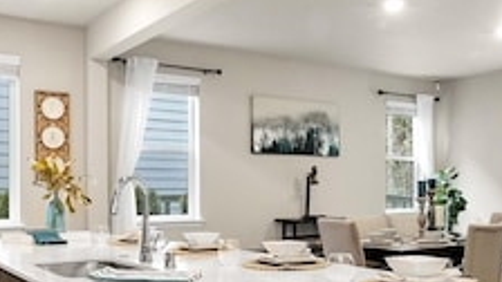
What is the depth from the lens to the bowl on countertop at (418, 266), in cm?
198.3
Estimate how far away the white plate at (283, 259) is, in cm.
260.1
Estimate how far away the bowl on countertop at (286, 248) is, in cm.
263.9
